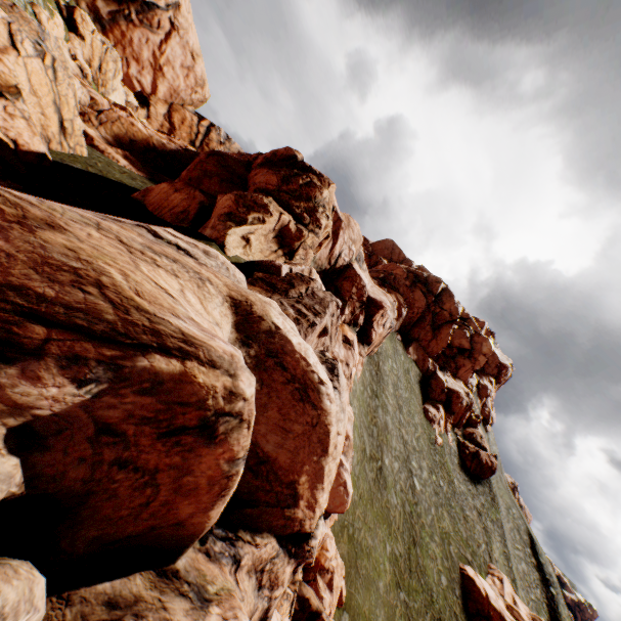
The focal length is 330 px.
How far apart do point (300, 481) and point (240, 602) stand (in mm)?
1949

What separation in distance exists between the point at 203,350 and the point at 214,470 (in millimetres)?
1436

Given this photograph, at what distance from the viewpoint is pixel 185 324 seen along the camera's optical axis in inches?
154

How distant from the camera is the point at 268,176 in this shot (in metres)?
17.3

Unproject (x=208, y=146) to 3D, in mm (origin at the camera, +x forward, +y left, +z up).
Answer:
(64718, 19881, 31920)

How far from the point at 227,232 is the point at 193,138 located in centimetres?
6028

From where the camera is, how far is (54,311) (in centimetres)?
329

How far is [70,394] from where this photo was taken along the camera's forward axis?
285cm

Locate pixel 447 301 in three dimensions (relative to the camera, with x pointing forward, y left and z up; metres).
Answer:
(54.07, -22.90, 1.51)

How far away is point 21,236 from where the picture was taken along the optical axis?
390 centimetres

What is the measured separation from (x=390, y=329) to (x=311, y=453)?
29380 mm

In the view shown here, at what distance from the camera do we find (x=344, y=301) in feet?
90.2

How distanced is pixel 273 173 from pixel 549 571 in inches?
3408

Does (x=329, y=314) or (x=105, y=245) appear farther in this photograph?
(x=329, y=314)

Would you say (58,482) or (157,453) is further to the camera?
(157,453)

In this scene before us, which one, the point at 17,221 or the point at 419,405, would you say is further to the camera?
the point at 419,405

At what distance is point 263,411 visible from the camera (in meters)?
5.81

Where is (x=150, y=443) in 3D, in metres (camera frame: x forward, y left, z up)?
(3.45, 1.67, -1.39)

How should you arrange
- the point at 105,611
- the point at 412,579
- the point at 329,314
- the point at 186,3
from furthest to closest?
the point at 186,3 → the point at 412,579 → the point at 329,314 → the point at 105,611

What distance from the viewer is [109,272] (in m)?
3.92

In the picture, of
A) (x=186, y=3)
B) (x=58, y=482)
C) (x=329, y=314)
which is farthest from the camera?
(x=186, y=3)

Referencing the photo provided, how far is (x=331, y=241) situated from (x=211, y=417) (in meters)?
23.9

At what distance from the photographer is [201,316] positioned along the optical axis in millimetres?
4698
